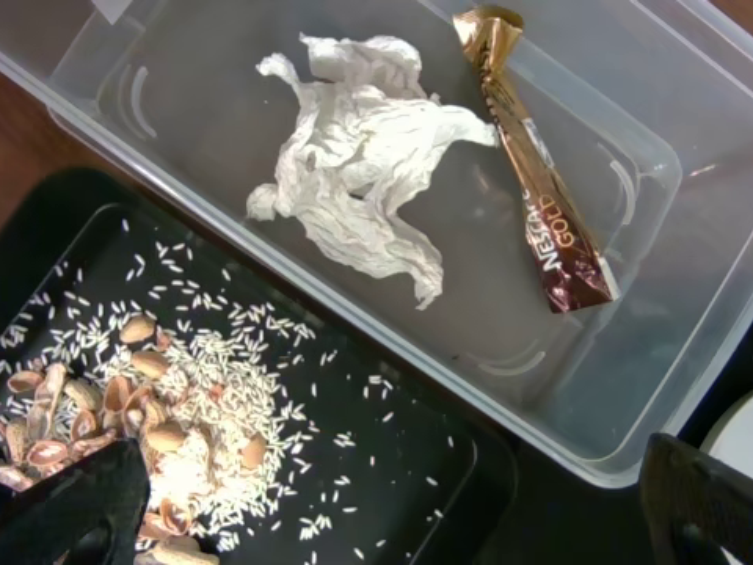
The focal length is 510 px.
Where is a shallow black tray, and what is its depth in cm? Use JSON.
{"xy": [63, 236], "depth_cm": 26.7}
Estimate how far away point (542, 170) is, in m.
0.27
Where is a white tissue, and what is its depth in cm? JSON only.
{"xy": [374, 134], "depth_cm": 24.3}
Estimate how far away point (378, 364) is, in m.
0.28
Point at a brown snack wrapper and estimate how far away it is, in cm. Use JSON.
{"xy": [576, 277], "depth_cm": 27.1}
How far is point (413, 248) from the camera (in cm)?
26.8
